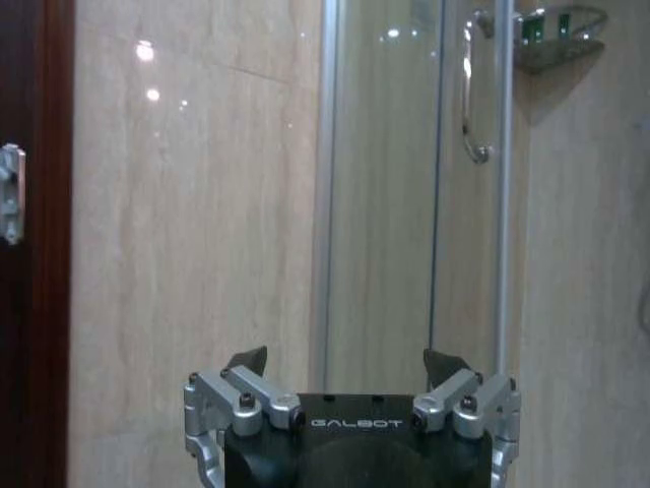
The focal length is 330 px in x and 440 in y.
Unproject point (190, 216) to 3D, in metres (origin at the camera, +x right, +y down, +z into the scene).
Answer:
(-0.300, -0.049, 0.705)

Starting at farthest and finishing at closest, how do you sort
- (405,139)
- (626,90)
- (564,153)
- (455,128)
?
(564,153) → (626,90) → (405,139) → (455,128)

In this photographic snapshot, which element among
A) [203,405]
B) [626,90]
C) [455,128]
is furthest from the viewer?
[626,90]

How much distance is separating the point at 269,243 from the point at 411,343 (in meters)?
0.38

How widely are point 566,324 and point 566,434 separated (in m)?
0.26

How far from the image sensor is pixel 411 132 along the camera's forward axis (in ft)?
1.88

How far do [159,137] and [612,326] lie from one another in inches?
49.01

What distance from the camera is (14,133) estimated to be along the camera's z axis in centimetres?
65.3

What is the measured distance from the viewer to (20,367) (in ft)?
2.03

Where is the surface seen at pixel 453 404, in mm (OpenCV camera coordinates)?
(47, 46, 128)

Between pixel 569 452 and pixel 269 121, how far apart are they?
1.15 meters

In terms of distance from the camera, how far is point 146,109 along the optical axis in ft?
2.18

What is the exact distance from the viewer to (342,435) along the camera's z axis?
118 millimetres

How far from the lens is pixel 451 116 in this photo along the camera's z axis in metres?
0.48

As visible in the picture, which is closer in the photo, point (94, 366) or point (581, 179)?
point (94, 366)

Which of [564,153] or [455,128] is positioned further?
[564,153]

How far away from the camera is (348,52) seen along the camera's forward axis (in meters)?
0.83

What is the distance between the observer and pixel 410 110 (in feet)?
1.88

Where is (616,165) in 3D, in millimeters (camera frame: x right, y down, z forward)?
(842, -179, 975)

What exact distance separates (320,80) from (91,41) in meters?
0.47

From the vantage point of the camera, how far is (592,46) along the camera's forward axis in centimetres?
103.9

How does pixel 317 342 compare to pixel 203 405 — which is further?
pixel 317 342

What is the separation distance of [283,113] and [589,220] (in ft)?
3.14
